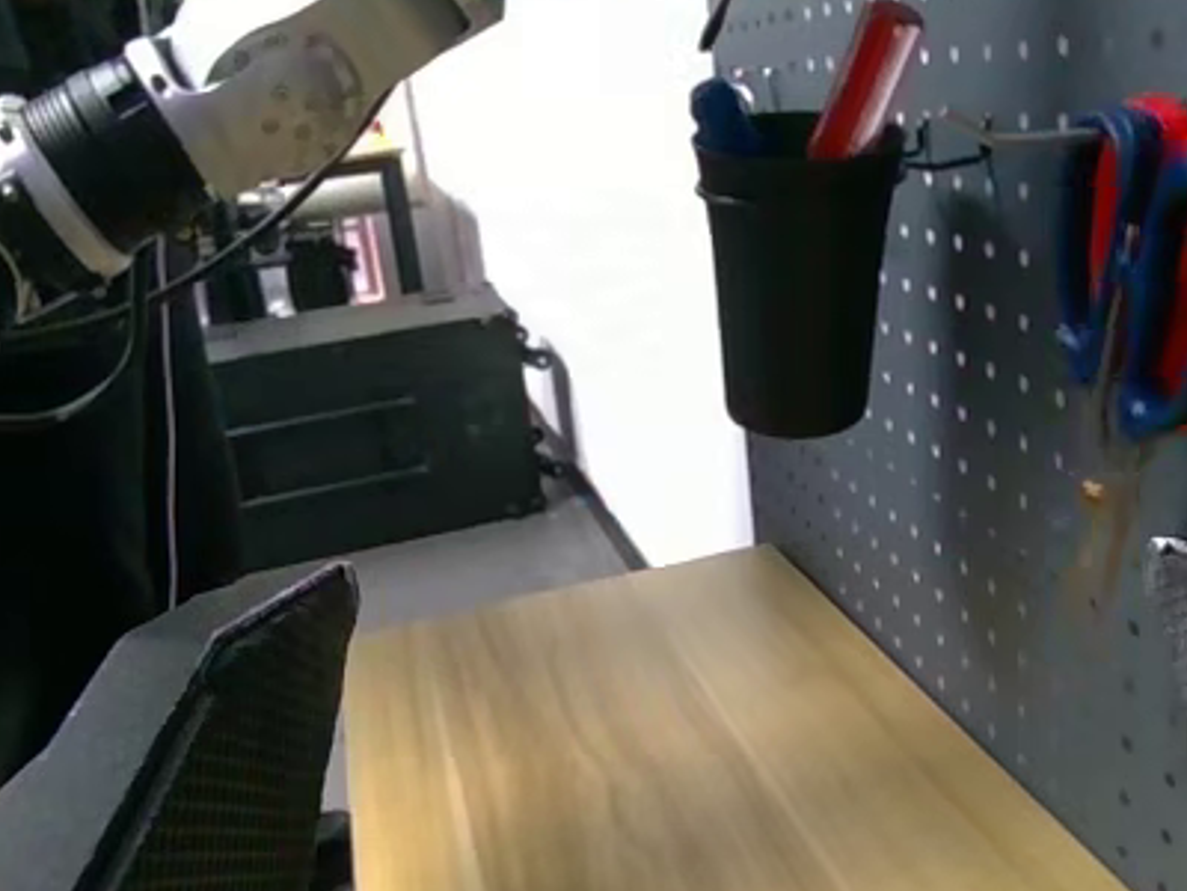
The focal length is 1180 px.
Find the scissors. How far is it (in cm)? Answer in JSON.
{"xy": [1176, 206], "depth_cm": 30.2}
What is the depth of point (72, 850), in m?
0.061
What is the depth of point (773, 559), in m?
0.770
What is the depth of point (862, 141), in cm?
40.2
